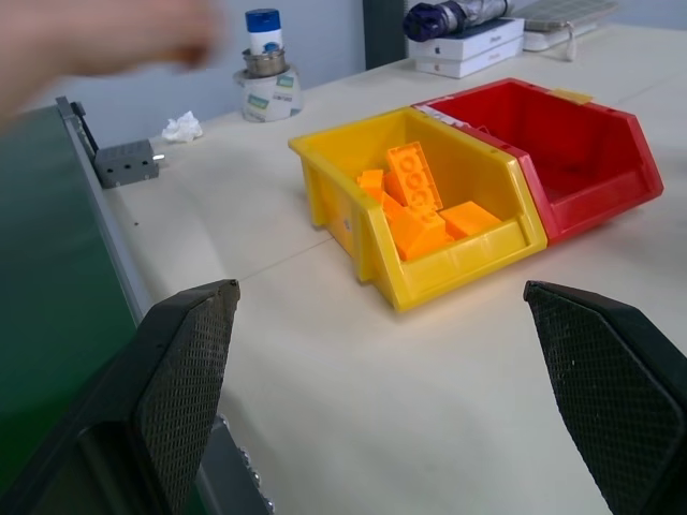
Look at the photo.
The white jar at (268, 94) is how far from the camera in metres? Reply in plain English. From the lens, the white jar at (268, 94) is about 0.584m away.
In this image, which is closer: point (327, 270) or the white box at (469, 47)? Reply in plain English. Of point (327, 270) and the white box at (469, 47), nearest the camera position is point (327, 270).
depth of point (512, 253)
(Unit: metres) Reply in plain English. Point (512, 253) sits 0.277m from the camera.
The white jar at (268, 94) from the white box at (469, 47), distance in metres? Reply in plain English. In the real scene, the white jar at (268, 94) and the white box at (469, 47) are separated by 0.321m, point to point.
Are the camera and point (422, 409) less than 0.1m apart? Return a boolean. False
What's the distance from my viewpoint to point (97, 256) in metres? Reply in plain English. The distance from the camera to point (97, 256) comes out to 0.242m.
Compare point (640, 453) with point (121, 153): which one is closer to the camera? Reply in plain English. Out of point (640, 453) and point (121, 153), closest to the camera is point (640, 453).
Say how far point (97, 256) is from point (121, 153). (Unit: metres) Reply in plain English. The real-world distance between point (97, 256) and point (121, 153) is approximately 0.287m.
